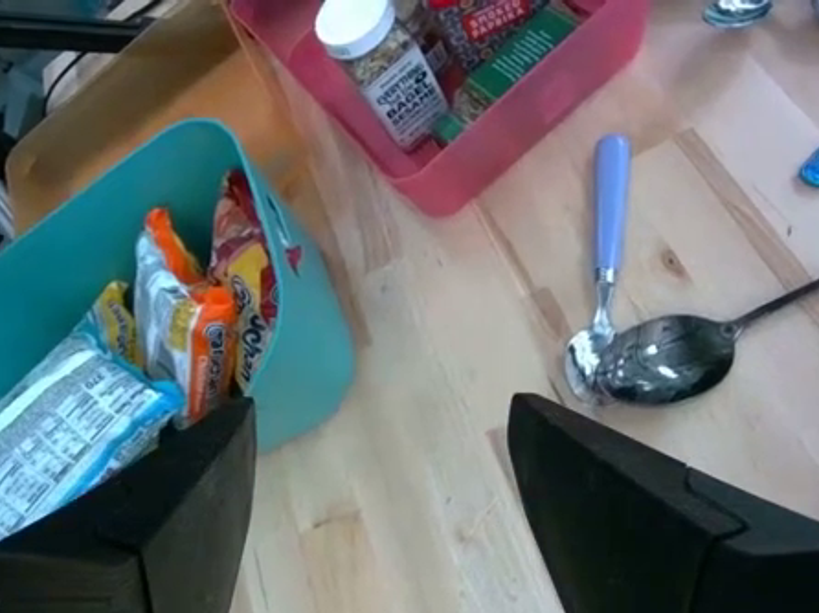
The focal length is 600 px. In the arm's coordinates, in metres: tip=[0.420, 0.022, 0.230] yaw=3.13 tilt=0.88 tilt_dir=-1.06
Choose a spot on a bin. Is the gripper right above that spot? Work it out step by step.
Bin: pixel (17, 305)
Where the gripper would land: (601, 513)
Error right in the image ≈ -0.361 m
Error up in the image ≈ 0.151 m
Image right, in the arm's axes = (cos(yaw), sin(yaw)) = (cos(3.13), sin(3.13)) = (-1.000, 0.012)
Image up, in the arm's axes = (-sin(yaw), cos(yaw)) = (-0.012, -1.000)
Move = error right · image right + error up · image up = -0.361 · (-1.000, 0.012) + 0.151 · (-0.012, -1.000) = (0.359, -0.155) m
Target = tip + move = (0.420, 0.022) + (0.359, -0.155) = (0.779, -0.133) m
Distance to move = √(0.359² + (-0.155)²) = 0.391 m
Lined up (within 0.02 m)? 0.391 ≥ 0.02, so no
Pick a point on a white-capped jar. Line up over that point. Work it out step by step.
White-capped jar: pixel (364, 37)
Where the gripper would land: (601, 513)
Error right in the image ≈ -0.067 m
Error up in the image ≈ 0.242 m
Image right, in the arm's axes = (cos(yaw), sin(yaw)) = (cos(3.13), sin(3.13)) = (-1.000, 0.012)
Image up, in the arm's axes = (-sin(yaw), cos(yaw)) = (-0.012, -1.000)
Move = error right · image right + error up · image up = -0.067 · (-1.000, 0.012) + 0.242 · (-0.012, -1.000) = (0.064, -0.243) m
Target = tip + move = (0.420, 0.022) + (0.064, -0.243) = (0.484, -0.221) m
Distance to move = √(0.064² + (-0.243)²) = 0.251 m
Already lined up (within 0.02 m)? 0.251 ≥ 0.02, so no
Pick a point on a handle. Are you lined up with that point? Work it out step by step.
Handle: pixel (612, 149)
Where the gripper would land: (601, 513)
Error right in the image ≈ 0.037 m
Error up in the image ≈ 0.197 m
Image right, in the arm's axes = (cos(yaw), sin(yaw)) = (cos(3.13), sin(3.13)) = (-1.000, 0.012)
Image up, in the arm's axes = (-sin(yaw), cos(yaw)) = (-0.012, -1.000)
Move = error right · image right + error up · image up = 0.037 · (-1.000, 0.012) + 0.197 · (-0.012, -1.000) = (-0.039, -0.197) m
Target = tip + move = (0.420, 0.022) + (-0.039, -0.197) = (0.381, -0.175) m
Distance to move = √((-0.039)² + (-0.197)²) = 0.201 m
Lined up (within 0.02 m)? 0.201 ≥ 0.02, so no
